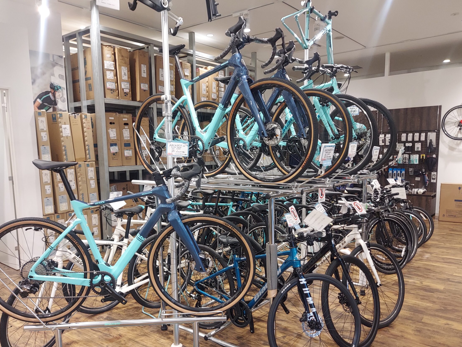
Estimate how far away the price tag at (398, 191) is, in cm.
475.0
